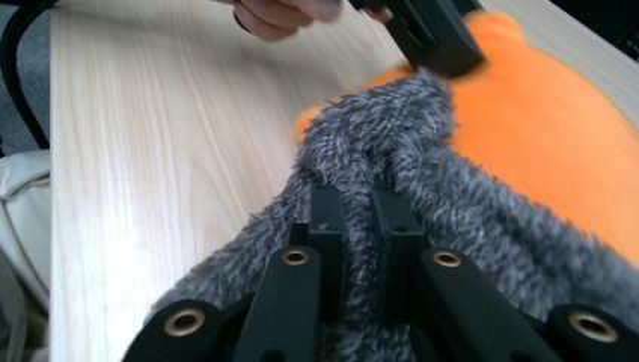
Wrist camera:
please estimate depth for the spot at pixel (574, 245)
3 in
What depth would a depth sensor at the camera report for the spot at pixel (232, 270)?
3 in
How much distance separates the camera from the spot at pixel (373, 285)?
3 in
